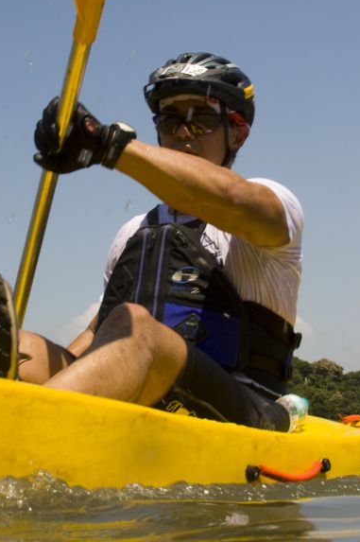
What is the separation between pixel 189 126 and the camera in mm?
3925

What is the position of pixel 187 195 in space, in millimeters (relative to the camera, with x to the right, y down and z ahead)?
(23, -233, 3078)

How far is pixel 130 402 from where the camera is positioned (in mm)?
2873

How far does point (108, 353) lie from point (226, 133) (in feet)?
4.75

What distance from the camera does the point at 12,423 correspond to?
2.38 metres

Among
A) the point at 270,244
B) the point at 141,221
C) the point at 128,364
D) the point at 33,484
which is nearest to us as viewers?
the point at 33,484

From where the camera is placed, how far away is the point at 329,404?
9.17 metres

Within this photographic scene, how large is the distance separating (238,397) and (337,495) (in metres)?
0.44

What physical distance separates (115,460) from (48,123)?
1.03 m

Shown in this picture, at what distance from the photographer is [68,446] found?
250 cm

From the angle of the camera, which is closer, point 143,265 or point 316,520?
point 316,520

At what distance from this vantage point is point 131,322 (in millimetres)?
2874

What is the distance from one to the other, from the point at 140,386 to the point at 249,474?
1.60ft

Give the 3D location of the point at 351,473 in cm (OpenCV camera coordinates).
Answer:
(65, 76, 383)

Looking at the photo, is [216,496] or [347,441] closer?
[216,496]

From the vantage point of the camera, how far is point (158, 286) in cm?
352

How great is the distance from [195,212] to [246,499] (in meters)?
0.88

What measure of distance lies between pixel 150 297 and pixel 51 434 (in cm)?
112

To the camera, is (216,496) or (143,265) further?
(143,265)

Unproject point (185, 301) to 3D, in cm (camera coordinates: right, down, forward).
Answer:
(2, 10, 346)

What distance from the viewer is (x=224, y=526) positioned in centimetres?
220

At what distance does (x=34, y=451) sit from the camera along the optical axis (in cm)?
242

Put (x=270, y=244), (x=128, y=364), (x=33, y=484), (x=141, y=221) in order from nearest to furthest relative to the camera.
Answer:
(x=33, y=484) → (x=128, y=364) → (x=270, y=244) → (x=141, y=221)
